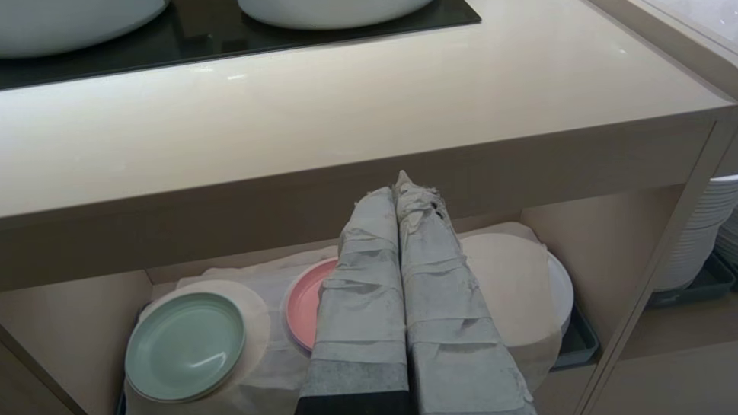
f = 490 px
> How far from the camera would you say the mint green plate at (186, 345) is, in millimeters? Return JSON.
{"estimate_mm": 786}
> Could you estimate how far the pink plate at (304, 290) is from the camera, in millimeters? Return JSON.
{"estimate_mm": 841}
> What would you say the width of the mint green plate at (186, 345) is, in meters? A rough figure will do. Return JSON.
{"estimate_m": 0.19}
